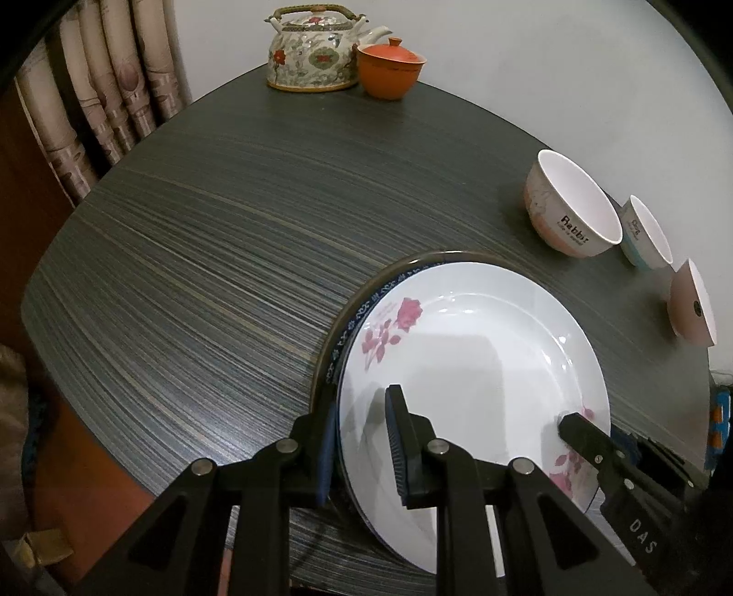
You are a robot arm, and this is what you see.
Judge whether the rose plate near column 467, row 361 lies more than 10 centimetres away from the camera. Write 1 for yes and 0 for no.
1

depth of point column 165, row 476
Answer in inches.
4.3 inches

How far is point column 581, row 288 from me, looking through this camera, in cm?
21.7 centimetres

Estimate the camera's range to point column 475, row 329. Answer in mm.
168 millimetres

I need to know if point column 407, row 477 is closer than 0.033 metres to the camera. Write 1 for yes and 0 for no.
0

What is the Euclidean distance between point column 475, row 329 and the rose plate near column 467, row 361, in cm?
2.2 centimetres

